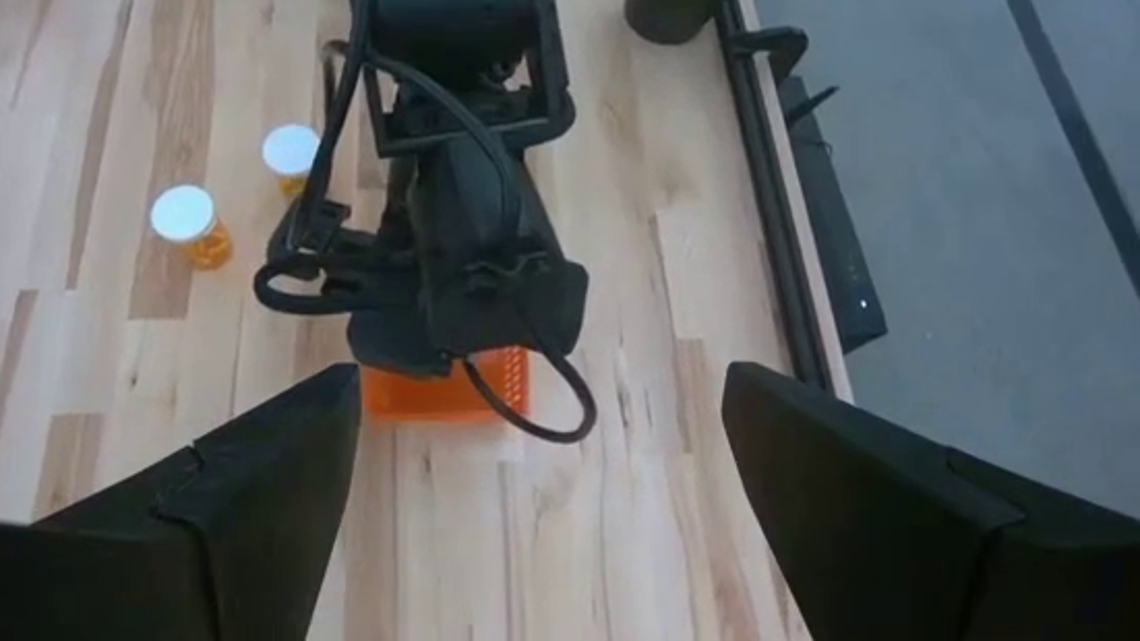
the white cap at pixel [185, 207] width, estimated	5 cm
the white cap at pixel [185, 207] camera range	49 cm
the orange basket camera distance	52 cm
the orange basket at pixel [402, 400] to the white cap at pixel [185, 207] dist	22 cm
